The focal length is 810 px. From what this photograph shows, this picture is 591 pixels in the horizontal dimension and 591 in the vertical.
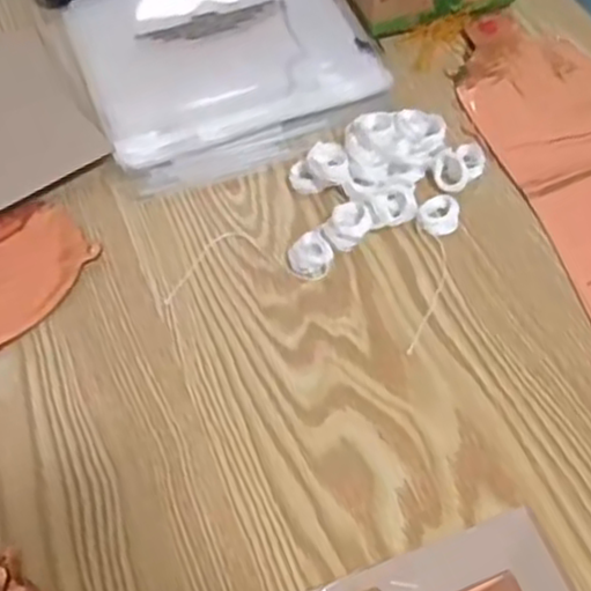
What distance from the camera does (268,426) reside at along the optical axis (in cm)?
44.3

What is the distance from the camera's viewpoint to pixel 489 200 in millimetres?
530

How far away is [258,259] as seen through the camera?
517 mm

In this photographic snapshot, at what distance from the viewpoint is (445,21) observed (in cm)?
65.4

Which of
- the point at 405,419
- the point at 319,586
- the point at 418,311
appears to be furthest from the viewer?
the point at 418,311

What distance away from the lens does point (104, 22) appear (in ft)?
2.23

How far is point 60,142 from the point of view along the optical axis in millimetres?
586

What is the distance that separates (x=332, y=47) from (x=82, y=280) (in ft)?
0.87

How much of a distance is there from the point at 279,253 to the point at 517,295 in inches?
5.96

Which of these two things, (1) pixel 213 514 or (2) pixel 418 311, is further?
(2) pixel 418 311

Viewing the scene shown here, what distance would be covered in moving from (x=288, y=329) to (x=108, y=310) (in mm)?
113

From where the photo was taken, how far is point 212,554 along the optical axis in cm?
40.0

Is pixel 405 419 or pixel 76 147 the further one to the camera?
pixel 76 147

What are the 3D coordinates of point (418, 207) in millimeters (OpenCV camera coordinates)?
(80, -57, 524)

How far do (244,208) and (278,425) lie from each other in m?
0.17

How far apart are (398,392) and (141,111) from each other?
0.29 metres

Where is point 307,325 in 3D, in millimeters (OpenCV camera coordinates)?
(7, 18, 482)

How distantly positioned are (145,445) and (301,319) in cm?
11.7

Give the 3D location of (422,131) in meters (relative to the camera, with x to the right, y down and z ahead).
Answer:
(0.086, -0.111, 0.544)

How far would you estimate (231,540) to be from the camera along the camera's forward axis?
403 millimetres

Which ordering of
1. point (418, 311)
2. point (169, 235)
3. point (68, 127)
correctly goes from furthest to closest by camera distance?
point (68, 127) → point (169, 235) → point (418, 311)

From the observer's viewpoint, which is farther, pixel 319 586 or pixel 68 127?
pixel 68 127

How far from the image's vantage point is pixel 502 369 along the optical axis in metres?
0.45
